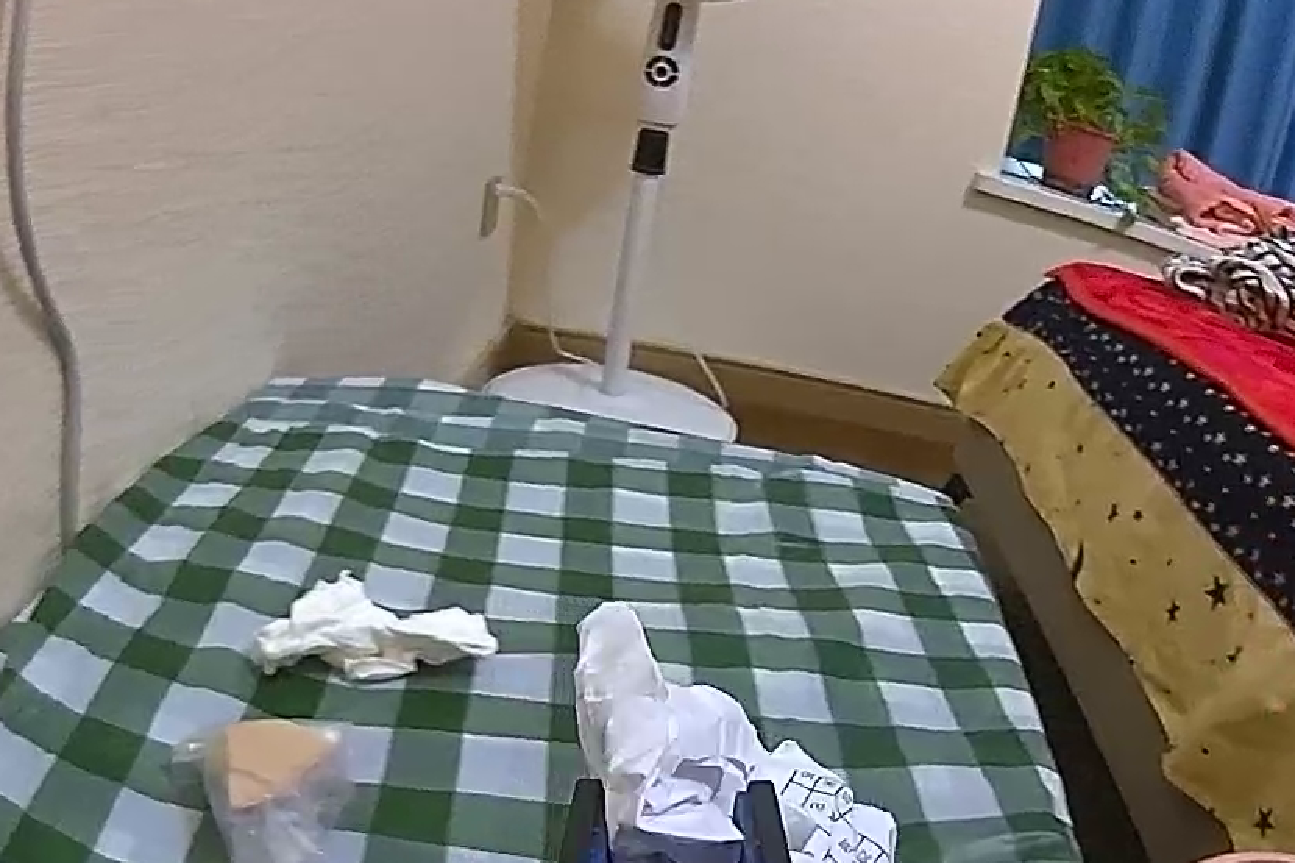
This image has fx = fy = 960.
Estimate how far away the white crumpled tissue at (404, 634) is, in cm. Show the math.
True size: about 9.5 cm
Opposite edges: (271, 619), (496, 645)
Apparent size = sqrt((496 - 271)^2 + (645 - 619)^2) = 226 px
Depth = focal length * true size / apparent size = 960 * 9.5 / 226 = 40.4 cm
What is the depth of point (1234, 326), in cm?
88.0
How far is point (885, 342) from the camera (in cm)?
165.4
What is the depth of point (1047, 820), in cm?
36.5
